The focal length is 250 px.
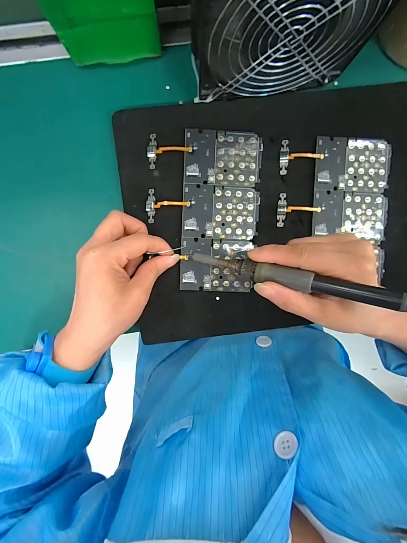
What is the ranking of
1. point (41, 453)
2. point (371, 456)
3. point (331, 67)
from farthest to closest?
point (331, 67) > point (41, 453) > point (371, 456)

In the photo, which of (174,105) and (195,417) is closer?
(195,417)

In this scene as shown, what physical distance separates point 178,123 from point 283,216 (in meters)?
0.148

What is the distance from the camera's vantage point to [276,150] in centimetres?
27.0

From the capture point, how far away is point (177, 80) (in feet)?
0.889

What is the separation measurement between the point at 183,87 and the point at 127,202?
0.137 metres

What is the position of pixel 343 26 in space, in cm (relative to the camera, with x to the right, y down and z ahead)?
(11.0, -19.3, 19.9)

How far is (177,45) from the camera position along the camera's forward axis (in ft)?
0.873

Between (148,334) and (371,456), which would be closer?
(371,456)

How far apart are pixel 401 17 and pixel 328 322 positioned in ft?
0.983

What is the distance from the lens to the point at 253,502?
18.0cm

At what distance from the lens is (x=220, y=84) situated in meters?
0.243

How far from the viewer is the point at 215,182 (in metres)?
0.265

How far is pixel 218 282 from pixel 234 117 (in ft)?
0.573

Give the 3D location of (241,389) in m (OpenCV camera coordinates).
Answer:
(0.039, 0.122, 0.262)

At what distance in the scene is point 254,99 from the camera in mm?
268

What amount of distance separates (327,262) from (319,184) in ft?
0.414

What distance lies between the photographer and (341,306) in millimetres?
197

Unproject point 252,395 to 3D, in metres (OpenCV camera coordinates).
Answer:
(0.050, 0.126, 0.256)

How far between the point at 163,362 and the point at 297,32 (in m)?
0.401

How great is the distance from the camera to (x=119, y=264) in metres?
0.212

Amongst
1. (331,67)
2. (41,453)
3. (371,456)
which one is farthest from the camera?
(331,67)

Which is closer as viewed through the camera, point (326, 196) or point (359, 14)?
point (359, 14)
